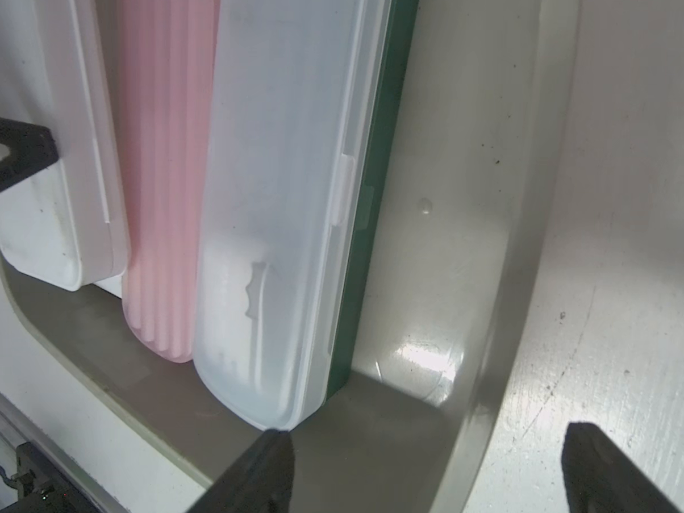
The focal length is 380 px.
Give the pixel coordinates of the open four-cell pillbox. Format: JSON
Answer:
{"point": null}
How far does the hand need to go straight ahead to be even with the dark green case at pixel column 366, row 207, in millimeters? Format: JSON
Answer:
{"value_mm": 87}
